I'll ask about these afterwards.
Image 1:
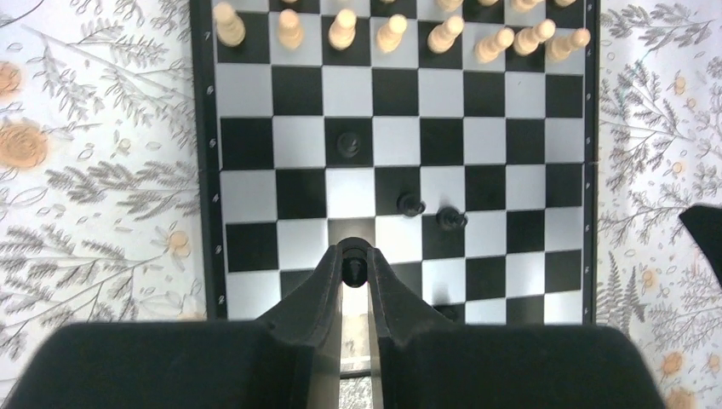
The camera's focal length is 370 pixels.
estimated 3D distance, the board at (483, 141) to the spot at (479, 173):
2.2 centimetres
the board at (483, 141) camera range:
25.3 centimetres
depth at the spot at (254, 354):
3.2 centimetres
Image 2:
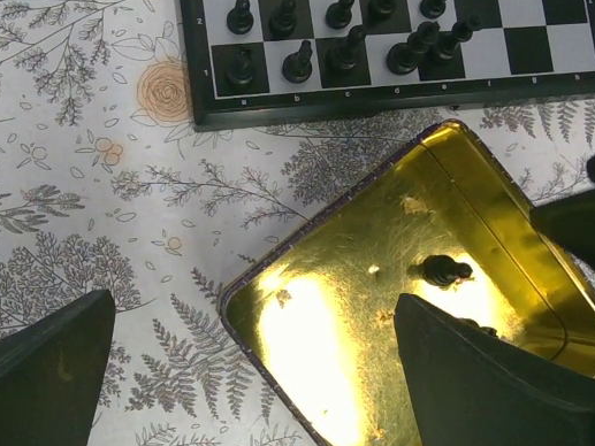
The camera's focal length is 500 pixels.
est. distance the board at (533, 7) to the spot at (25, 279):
36.2 centimetres
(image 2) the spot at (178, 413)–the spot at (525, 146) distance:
28.3 centimetres
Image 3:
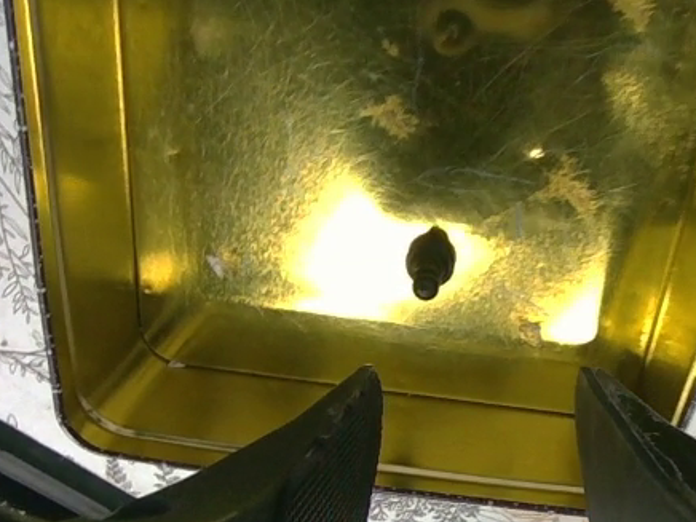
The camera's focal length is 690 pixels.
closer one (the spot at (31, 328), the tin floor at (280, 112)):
The tin floor at (280, 112)
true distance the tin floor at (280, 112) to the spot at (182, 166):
3.5 centimetres
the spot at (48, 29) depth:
17.4 centimetres
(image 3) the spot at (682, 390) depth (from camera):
17.2 centimetres
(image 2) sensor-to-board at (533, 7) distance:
33.9 centimetres
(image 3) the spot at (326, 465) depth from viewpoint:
9.6 centimetres
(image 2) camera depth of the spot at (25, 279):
27.0 centimetres
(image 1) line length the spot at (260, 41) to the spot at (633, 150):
29.8 centimetres
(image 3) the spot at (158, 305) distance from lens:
24.3 centimetres
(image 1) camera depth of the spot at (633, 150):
29.6 centimetres
